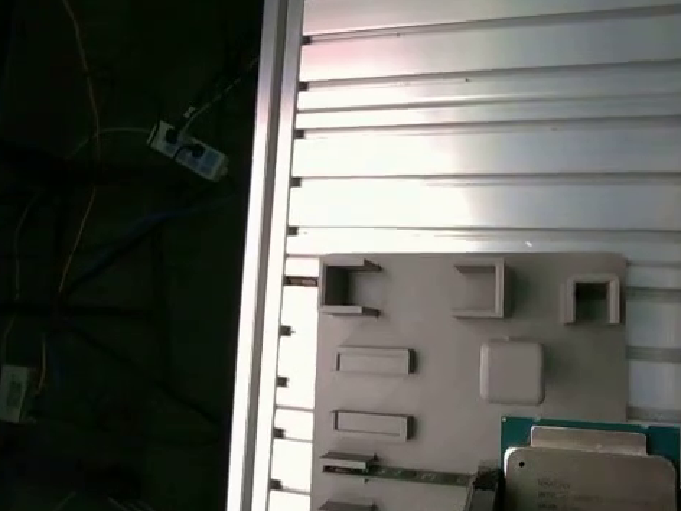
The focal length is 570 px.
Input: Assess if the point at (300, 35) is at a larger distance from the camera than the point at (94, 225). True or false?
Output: False
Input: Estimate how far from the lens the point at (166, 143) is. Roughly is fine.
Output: 150 centimeters
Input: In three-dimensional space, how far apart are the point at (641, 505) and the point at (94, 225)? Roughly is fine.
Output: 158 centimeters
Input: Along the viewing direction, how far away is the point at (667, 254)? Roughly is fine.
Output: 37 centimeters
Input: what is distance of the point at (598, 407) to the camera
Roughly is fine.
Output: 37 centimeters
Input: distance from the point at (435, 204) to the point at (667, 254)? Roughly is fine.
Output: 16 centimeters
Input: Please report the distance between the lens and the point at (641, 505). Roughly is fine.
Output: 15 centimeters
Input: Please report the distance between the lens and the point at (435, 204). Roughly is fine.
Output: 43 centimeters
